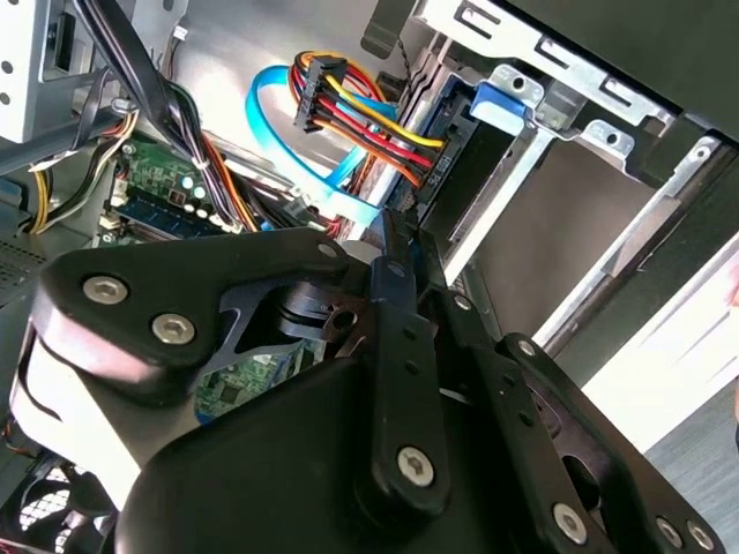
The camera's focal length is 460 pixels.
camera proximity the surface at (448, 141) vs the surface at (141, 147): the surface at (448, 141)
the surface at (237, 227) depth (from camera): 297 millimeters
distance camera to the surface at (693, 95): 123 millimeters
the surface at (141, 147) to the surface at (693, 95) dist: 296 millimeters
